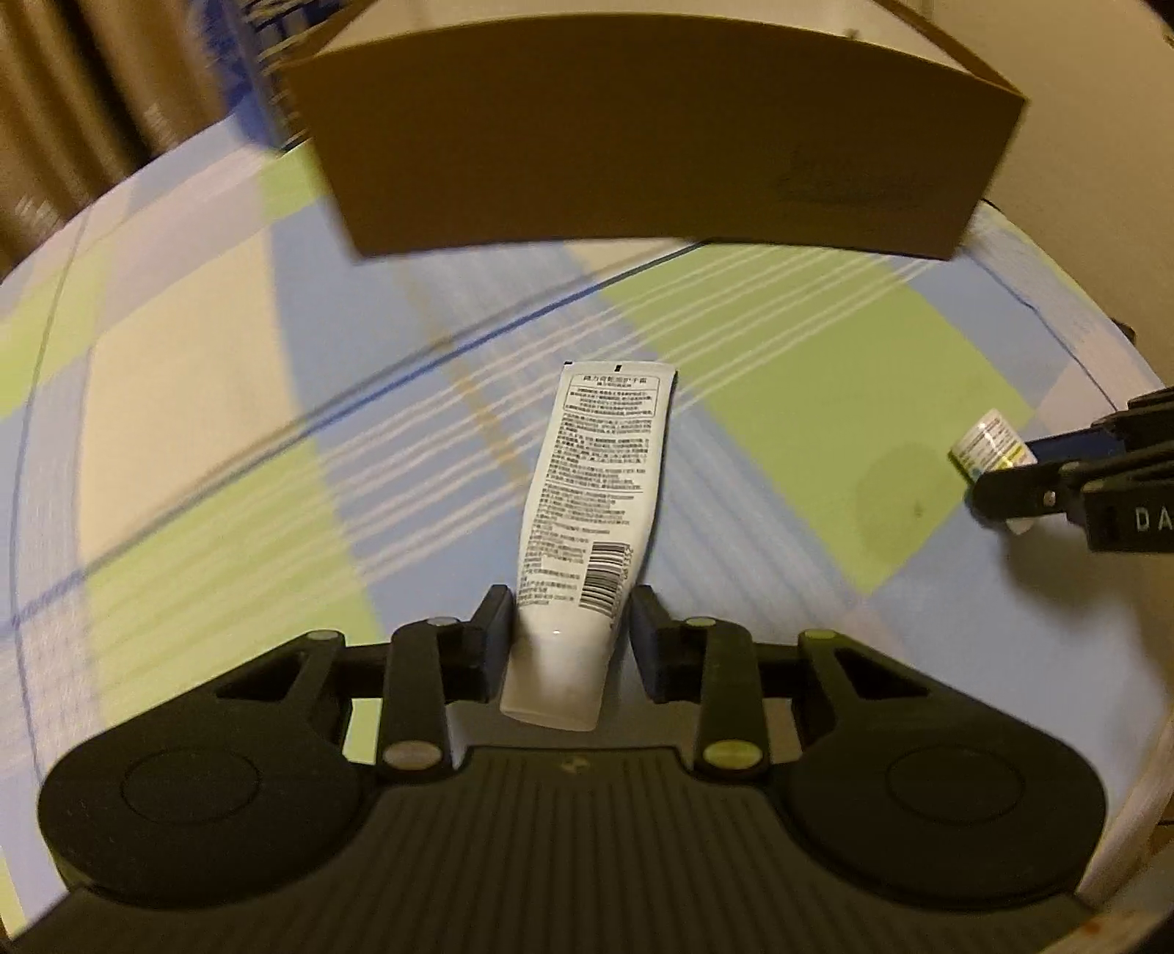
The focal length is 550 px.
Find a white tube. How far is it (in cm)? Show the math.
Position in the image: (596, 478)
Edges: (522, 527), (643, 553)
Size in pixels = √((643 - 522)² + (553 - 527)²) = 124 px
Actual size ≈ 3.7 cm
Distance = focal length · actual size / size in pixels = 550 · 3.7 / 124 = 16.4 cm
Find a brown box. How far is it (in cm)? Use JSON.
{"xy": [845, 124], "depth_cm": 18.2}
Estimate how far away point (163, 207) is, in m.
0.322
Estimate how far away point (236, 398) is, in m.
0.222
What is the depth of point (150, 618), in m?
0.173
